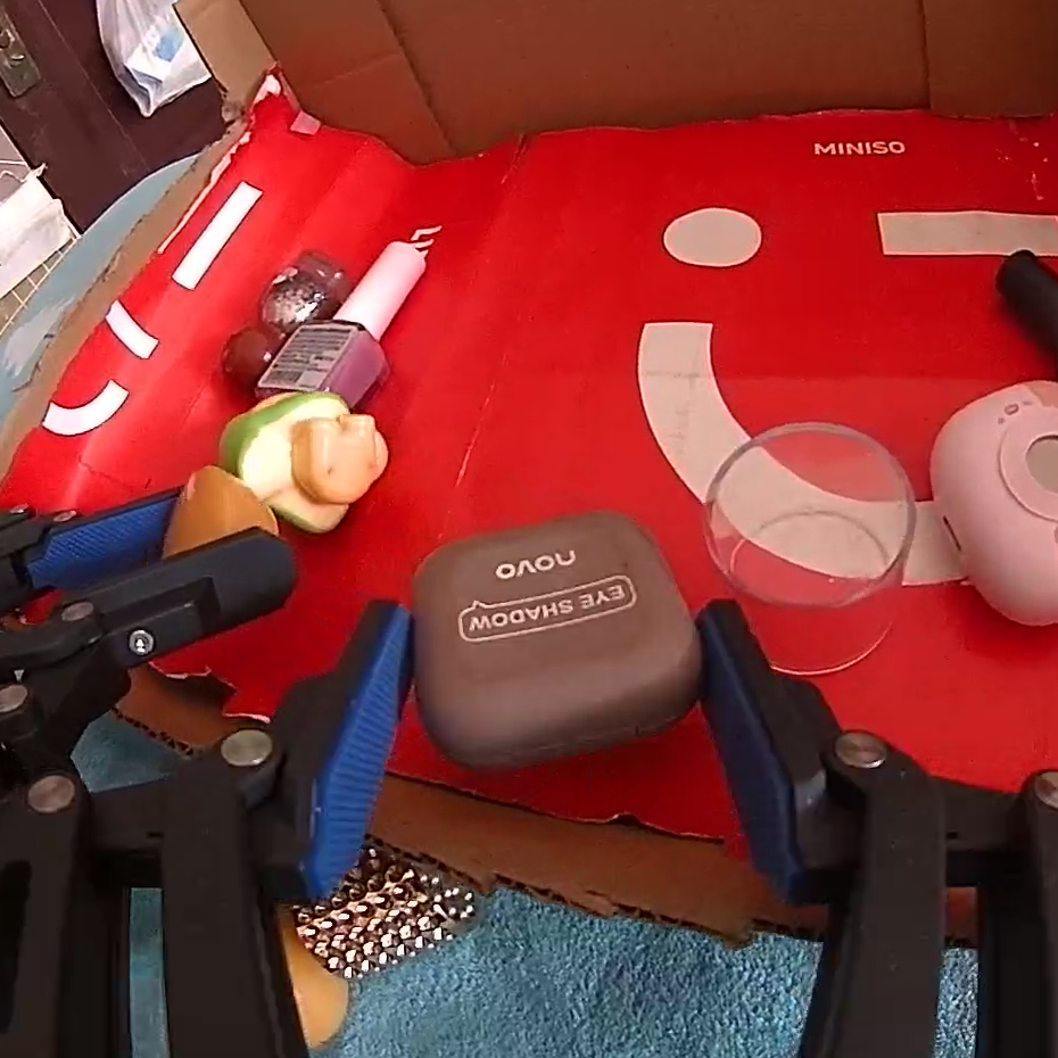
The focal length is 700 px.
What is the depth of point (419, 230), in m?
0.278
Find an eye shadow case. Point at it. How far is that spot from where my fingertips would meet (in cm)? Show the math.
Where the fingertips would meet: at (556, 632), depth ≈ 12.9 cm
Eye shadow case: at (556, 631), depth ≈ 11.1 cm
Ahead = object depth − fingertip depth = 11.1 − 12.9 = -1.8 cm
Right of the fingertips ≈ 0.0 cm
Down from the fingertips ≈ -0.5 cm
Straight-line distance = √(ahead² + right² + down²) = √((-1.8)² + 0.0² + (-0.5)²) = 1.9 cm
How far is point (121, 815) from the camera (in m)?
0.064
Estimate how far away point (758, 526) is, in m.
0.141
